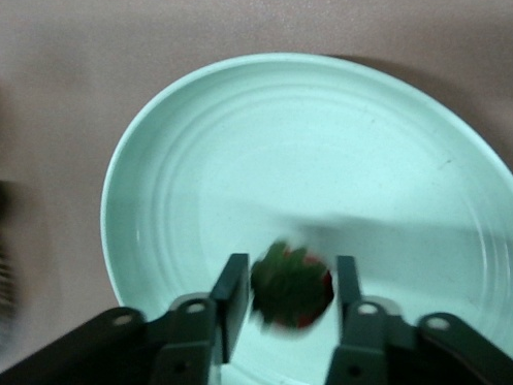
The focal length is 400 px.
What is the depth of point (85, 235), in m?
0.237
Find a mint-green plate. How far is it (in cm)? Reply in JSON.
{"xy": [318, 152], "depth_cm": 17.6}
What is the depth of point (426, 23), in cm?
15.2
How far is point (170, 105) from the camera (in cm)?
17.0
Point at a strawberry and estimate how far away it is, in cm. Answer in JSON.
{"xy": [290, 281], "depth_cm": 14.9}
